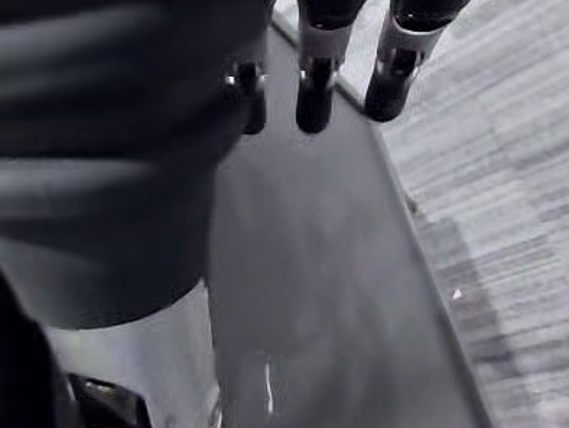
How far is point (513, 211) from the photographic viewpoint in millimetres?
613

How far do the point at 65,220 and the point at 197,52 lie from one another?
0.082 feet

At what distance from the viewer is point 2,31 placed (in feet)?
0.129

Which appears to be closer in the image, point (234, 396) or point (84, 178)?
point (84, 178)

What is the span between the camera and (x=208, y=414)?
0.280 ft

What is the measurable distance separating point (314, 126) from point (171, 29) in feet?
0.509

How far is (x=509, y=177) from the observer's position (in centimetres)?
62.3

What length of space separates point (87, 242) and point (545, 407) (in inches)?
25.82

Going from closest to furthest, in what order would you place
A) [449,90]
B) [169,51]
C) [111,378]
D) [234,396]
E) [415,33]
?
[169,51]
[111,378]
[415,33]
[234,396]
[449,90]

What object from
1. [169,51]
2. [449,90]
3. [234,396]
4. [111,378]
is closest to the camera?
[169,51]

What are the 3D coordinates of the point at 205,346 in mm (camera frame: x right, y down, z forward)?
(-15, 24, 80)

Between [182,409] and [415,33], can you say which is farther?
[415,33]

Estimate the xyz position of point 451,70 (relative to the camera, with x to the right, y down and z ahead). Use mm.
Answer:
(257, -223, 690)

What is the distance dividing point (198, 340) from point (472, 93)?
2.267 ft

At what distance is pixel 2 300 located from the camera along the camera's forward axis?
91mm

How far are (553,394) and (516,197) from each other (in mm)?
249

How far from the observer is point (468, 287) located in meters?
0.628

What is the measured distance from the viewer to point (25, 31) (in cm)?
3.9

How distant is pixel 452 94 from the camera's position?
683 mm

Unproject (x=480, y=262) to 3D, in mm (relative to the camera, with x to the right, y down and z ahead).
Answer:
(269, 66, 623)

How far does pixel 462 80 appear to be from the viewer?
0.678m

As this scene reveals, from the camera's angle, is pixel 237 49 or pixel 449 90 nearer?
pixel 237 49
